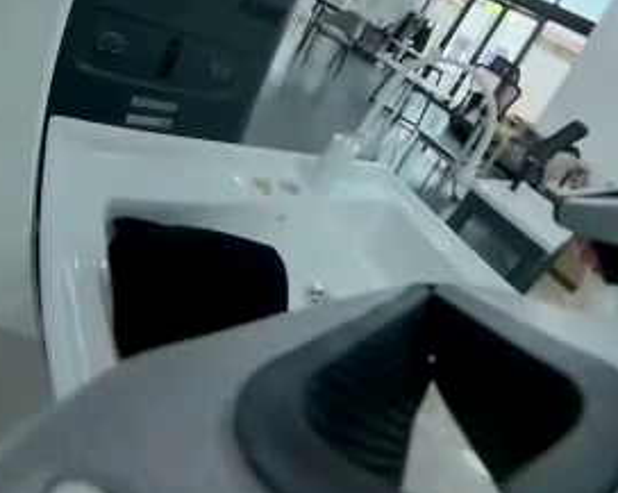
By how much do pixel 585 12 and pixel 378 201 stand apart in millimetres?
5712

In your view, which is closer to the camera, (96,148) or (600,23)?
(96,148)

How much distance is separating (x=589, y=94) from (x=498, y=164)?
11.771ft

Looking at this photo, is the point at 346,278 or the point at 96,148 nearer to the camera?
the point at 96,148

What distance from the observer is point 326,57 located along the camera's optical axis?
393.2 centimetres

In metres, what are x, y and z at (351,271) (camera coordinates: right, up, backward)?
(0.090, -0.056, -0.785)

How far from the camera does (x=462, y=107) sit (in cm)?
278.9

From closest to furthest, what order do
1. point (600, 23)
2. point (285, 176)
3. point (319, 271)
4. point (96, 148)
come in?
point (96, 148)
point (285, 176)
point (319, 271)
point (600, 23)

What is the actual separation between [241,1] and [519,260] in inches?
49.87

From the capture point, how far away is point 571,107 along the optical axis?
3.73 meters

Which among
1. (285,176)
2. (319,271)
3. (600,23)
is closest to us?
(285,176)

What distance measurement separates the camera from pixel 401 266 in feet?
2.54

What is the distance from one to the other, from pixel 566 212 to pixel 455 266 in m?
0.50

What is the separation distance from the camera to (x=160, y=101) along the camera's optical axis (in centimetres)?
68.8

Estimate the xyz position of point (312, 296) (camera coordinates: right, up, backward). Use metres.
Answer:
(0.006, -0.097, -0.713)

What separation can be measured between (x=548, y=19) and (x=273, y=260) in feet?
19.78

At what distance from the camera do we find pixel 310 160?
2.278 feet

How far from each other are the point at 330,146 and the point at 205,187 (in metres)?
0.24

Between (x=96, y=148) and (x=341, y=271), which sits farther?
(x=341, y=271)

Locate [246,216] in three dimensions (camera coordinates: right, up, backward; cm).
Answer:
(-10.2, 4.6, -58.6)

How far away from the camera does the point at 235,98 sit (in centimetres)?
78.4

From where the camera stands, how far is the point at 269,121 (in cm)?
266.7

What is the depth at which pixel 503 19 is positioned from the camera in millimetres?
4262
